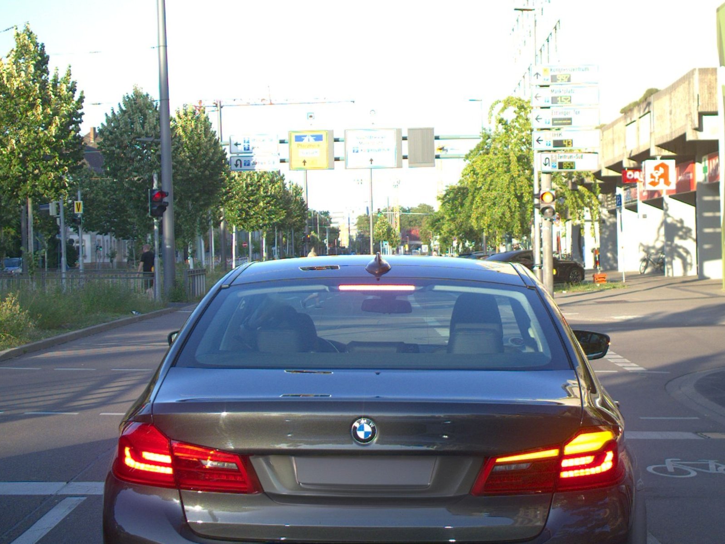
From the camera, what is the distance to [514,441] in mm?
4509

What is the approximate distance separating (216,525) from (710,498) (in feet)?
18.4

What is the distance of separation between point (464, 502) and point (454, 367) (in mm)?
779

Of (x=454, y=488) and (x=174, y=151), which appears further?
(x=174, y=151)

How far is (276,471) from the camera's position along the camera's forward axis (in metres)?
4.52

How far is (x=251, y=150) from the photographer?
75.2 meters

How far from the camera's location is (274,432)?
4551 mm

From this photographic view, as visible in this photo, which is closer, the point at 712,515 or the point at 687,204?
the point at 712,515

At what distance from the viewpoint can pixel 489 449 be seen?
451cm

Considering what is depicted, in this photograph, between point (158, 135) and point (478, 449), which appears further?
point (158, 135)

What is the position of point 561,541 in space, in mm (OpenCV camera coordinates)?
(575, 774, 4501)

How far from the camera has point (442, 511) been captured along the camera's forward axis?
14.9ft

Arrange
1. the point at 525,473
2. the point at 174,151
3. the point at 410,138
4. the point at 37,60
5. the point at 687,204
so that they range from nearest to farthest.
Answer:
the point at 525,473 → the point at 37,60 → the point at 174,151 → the point at 687,204 → the point at 410,138

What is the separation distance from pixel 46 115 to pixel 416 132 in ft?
138

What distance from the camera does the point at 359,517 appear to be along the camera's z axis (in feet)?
15.1

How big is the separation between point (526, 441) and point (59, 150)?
30.8 meters

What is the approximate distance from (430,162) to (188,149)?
2504 centimetres

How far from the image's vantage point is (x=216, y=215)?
7236 cm

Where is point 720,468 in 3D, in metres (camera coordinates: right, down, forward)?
(2.50, 1.36, 10.86)

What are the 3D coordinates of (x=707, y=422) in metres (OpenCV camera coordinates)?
(3.05, 1.32, 13.76)

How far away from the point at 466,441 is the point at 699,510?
16.5 feet

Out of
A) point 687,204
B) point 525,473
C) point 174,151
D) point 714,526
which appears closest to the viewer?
point 525,473

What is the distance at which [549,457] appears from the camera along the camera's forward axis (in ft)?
14.7
